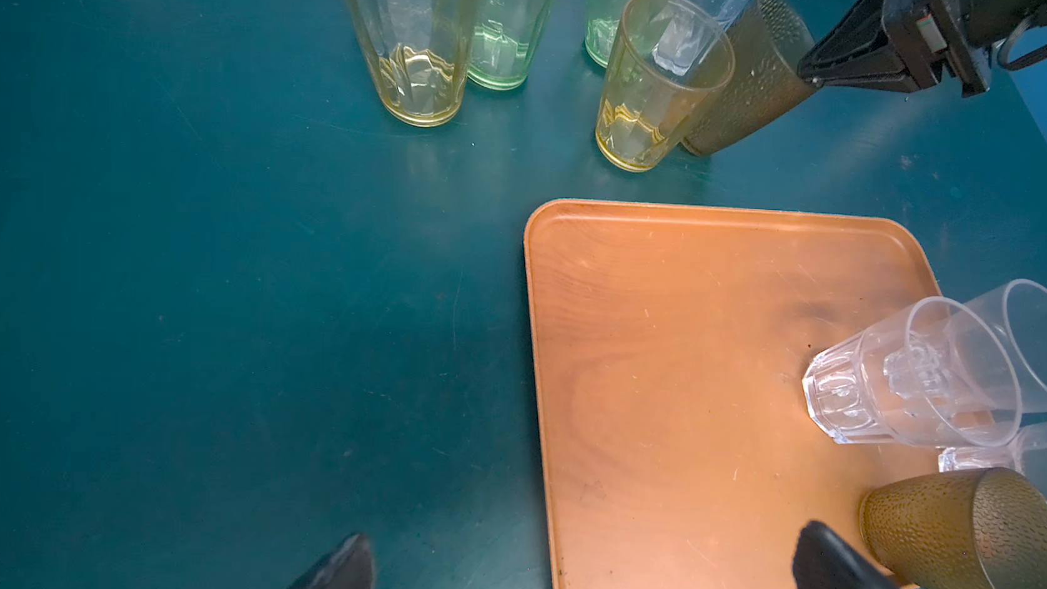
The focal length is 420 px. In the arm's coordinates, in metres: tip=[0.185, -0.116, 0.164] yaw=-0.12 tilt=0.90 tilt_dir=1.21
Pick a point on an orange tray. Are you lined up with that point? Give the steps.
Orange tray: at (688, 304)
Going straight down, the gripper lands at: (497, 517)
Offset right in the image ≈ 0.129 m
Offset up in the image ≈ 0.129 m
Image right, in the arm's axes = (cos(yaw), sin(yaw)) = (cos(-0.12), sin(-0.12)) = (0.993, -0.120)
Image up, in the arm's axes = (-sin(yaw), cos(yaw)) = (0.120, 0.993)
Move = offset right * image right + offset up * image up = 0.129 * (0.993, -0.120) + 0.129 * (0.120, 0.993) = (0.144, 0.113) m
Target = tip + move = (0.185, -0.116) + (0.144, 0.113) = (0.329, -0.003) m
Distance to move = sqrt(0.144^2 + 0.113^2) = 0.183 m
Lined up (within 0.02 m)? 0.183 >= 0.02, so no
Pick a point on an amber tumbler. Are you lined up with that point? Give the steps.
Amber tumbler: at (962, 530)
Going straight down, the gripper lands at: (497, 517)
Offset right in the image ≈ 0.237 m
Offset up in the image ≈ -0.009 m
Image right, in the arm's axes = (cos(yaw), sin(yaw)) = (cos(-0.12), sin(-0.12)) = (0.993, -0.120)
Image up, in the arm's axes = (-sin(yaw), cos(yaw)) = (0.120, 0.993)
Move = offset right * image right + offset up * image up = 0.237 * (0.993, -0.120) + (-0.009) * (0.120, 0.993) = (0.234, -0.037) m
Target = tip + move = (0.185, -0.116) + (0.234, -0.037) = (0.419, -0.153) m
Distance to move = sqrt(0.234^2 + (-0.037)^2) = 0.237 m
Lined up (within 0.02 m)? 0.237 >= 0.02, so no
